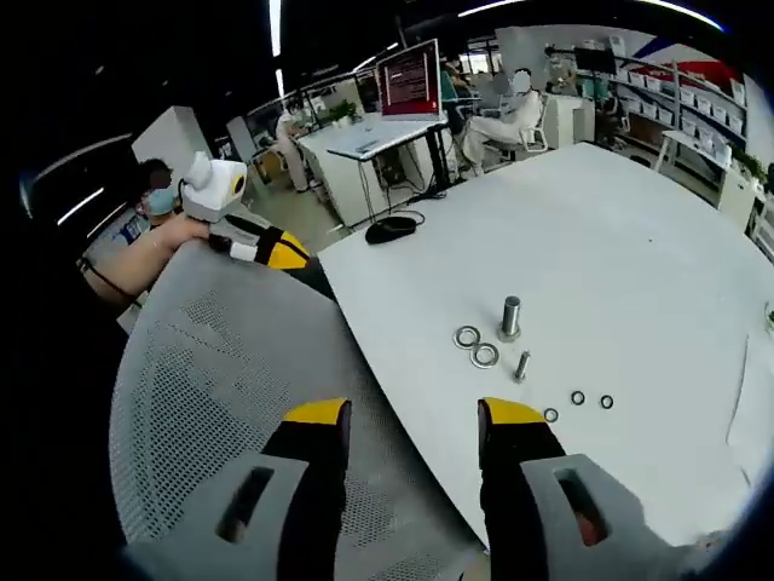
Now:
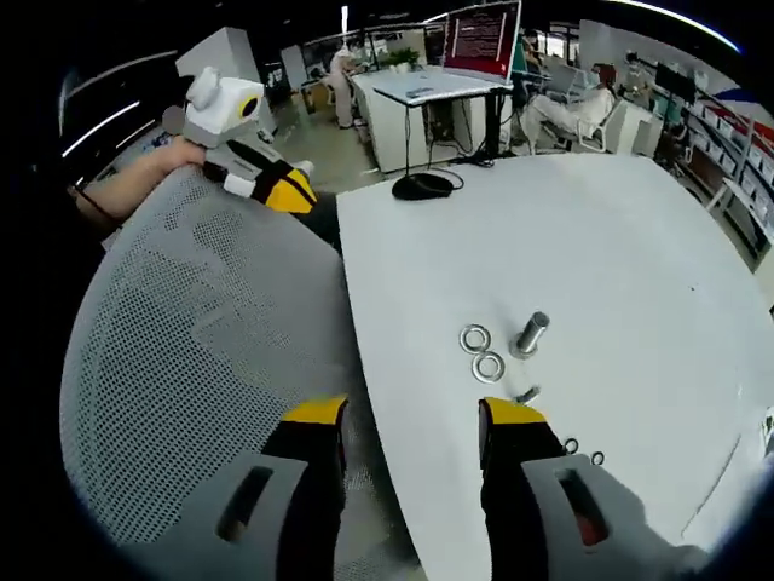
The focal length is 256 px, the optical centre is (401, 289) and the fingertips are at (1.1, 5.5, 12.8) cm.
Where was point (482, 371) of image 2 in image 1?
[479, 360]
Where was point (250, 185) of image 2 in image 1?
[253, 250]
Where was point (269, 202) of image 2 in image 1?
[270, 263]
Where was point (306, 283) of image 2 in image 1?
[314, 330]
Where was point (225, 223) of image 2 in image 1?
[235, 286]
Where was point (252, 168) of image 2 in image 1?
[250, 236]
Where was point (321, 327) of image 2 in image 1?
[335, 363]
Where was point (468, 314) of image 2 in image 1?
[456, 319]
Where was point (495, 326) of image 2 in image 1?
[481, 323]
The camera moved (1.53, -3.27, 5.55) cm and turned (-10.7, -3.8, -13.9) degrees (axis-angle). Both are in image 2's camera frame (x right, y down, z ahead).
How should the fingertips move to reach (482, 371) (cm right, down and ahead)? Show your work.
Match in image 1: (479, 360)
Lens distortion: small
With the camera's turn undone = (479, 360) rotated by (10.7, 3.8, 13.9) degrees = (481, 330)
Disparity in y = 330 - 371 = -41 px
Pixels from centre = 330 - 289 = 41 px
Depth = (focal length × move down - pixels from centre × move ahead) / disparity = (256 × (-3.27) - 41 × 5.55) / (-41) = (-837.12 - 227.55) / (-41) = -1064.67 / (-41) = 26.0 cm
Right of the camera ≈ 8.8 cm
Down from the camera ≈ 8.8 cm
From the fingertips = (right, down, depth) - fingertips = (8.8, 8.8, 26.0) - (1.1, 5.5, 12.8) = (7.7, 3.3, 13.2) cm
Between the fingers? no
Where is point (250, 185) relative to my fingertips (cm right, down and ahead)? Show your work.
Match in image 1: (253, 250)
Lens distortion: too large to triangulate
Depth ≈ 20.5 cm
Right of the camera ≈ -14.8 cm
Down from the camera ≈ -10.3 cm
From the fingertips = (right, down, depth) - fingertips = (-14.8, -10.3, 20.5) - (1.1, 5.5, 12.8) = (-15.9, -15.8, 7.7) cm
Between the fingers? no
